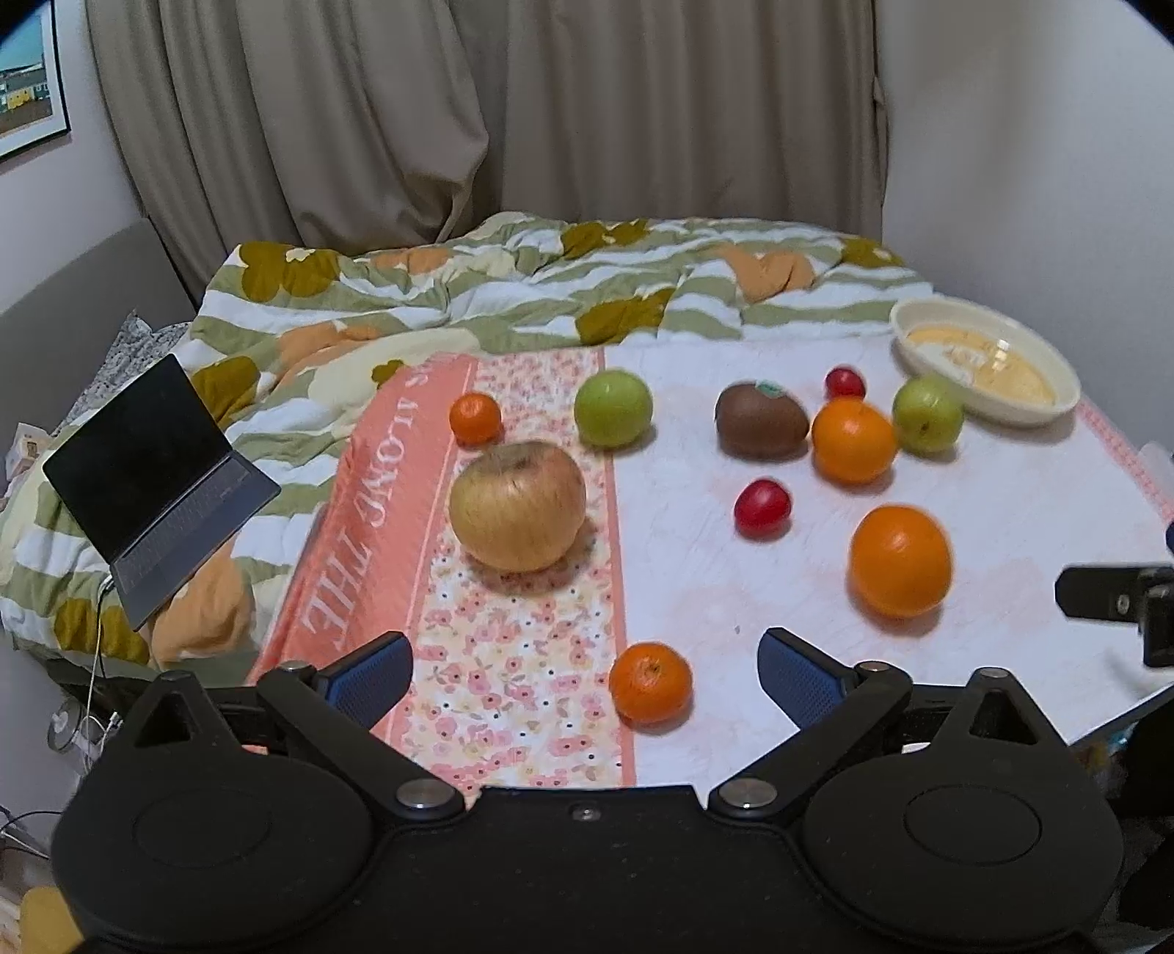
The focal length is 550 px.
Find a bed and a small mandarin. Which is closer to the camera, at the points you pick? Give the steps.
Bed: pixel (441, 294), depth ≈ 96.8 cm
Small mandarin: pixel (650, 681), depth ≈ 21.9 cm
Compare the depths: 21.9 < 96.8
Answer: small mandarin
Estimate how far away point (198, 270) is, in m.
1.206
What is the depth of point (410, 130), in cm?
105.4
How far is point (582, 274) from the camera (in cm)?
102.2
